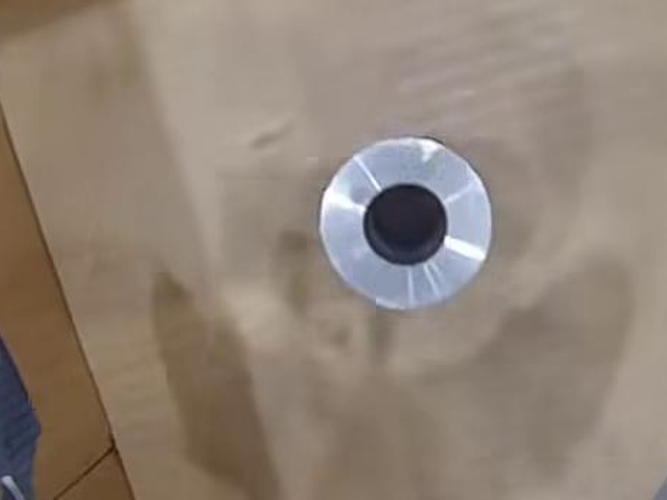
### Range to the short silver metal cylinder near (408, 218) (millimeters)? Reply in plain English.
Maybe 155 mm.

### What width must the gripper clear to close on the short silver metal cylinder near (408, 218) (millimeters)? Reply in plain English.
I'd say 38 mm.

